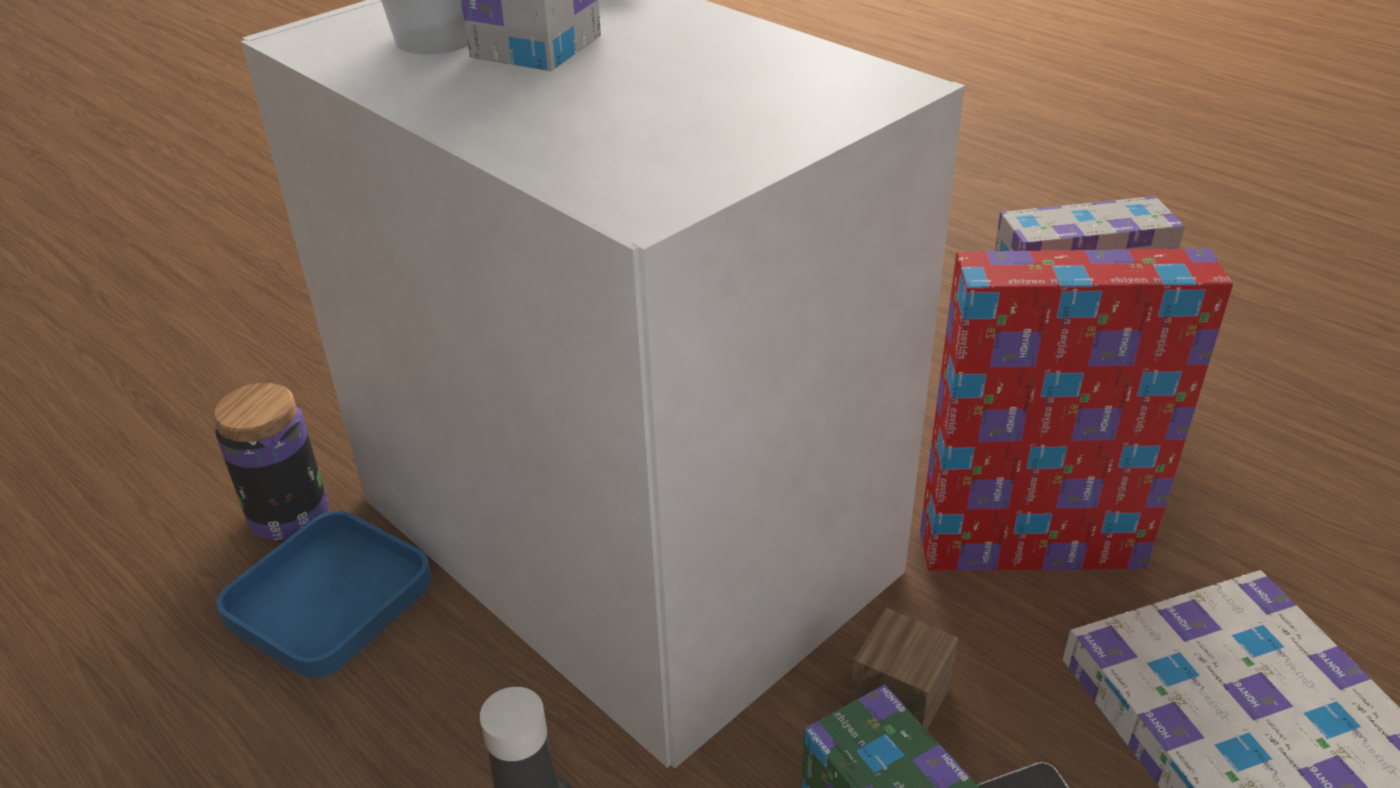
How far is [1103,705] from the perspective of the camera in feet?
2.96

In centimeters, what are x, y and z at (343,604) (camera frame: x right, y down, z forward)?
(-30.7, 18.1, 100.8)

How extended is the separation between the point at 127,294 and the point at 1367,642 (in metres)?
1.36

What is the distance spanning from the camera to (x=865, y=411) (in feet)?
2.78

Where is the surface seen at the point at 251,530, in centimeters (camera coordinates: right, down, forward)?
(-41.2, 12.5, 107.6)

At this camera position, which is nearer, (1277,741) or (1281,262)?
(1277,741)

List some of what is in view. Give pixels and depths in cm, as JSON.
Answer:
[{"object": "tray", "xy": [324, 593], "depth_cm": 101.9}, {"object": "box", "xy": [1066, 404], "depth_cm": 91.1}]

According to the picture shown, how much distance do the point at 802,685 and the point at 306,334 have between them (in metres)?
0.73

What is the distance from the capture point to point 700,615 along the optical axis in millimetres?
804

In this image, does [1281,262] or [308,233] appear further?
[1281,262]

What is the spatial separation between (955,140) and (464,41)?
346 mm

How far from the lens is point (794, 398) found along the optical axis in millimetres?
768

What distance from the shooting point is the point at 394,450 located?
0.99 metres

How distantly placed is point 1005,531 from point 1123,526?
0.10m

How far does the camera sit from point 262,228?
1533 mm

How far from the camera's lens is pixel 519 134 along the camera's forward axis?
0.71m

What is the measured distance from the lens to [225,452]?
1.01 m

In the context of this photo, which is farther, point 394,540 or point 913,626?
point 394,540
